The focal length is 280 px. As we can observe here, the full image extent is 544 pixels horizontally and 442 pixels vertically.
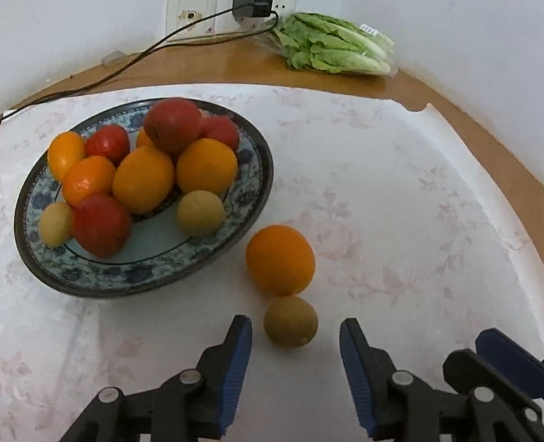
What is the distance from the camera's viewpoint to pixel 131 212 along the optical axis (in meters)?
0.141

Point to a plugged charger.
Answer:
(251, 6)

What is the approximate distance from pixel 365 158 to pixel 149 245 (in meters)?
0.180

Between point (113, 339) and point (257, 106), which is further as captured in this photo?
point (257, 106)

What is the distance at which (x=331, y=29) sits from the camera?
343mm

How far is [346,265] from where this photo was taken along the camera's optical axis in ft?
0.516

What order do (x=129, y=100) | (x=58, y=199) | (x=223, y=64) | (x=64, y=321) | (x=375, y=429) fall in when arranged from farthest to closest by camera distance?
(x=223, y=64) > (x=129, y=100) > (x=58, y=199) > (x=64, y=321) > (x=375, y=429)

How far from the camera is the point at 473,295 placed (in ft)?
0.504

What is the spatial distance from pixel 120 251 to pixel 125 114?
0.438 ft

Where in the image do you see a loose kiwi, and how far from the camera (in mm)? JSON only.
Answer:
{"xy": [290, 321], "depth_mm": 112}

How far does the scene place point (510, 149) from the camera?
38.1 cm

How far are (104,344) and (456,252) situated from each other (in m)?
0.232

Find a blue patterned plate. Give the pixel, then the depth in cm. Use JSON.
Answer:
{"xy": [232, 238], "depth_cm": 13.1}

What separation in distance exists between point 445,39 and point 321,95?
1.201 feet

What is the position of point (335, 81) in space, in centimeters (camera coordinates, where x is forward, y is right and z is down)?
(34.9, 8.3, -19.6)

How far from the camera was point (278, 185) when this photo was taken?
18.9 cm

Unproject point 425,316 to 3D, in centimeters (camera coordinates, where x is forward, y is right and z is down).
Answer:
(14.2, 9.1, 5.5)

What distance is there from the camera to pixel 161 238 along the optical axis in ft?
0.470

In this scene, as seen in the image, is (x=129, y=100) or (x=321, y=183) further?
(x=129, y=100)

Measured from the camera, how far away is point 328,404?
107mm
